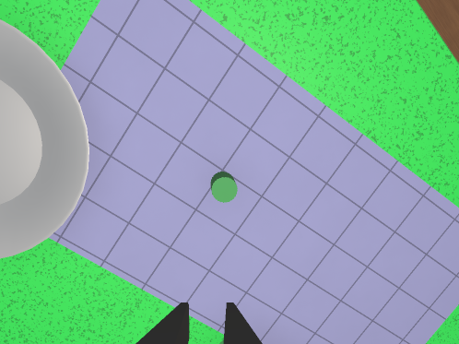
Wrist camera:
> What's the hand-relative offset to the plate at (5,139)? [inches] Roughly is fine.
I'd say 7 in left, 2 in up and 8 in forward.
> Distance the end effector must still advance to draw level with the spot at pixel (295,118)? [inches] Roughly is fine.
About 9 in along the axis.
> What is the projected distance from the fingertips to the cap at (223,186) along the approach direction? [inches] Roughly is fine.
Around 7 in forward.
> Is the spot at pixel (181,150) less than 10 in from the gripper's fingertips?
Yes
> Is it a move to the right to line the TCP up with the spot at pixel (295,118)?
Yes
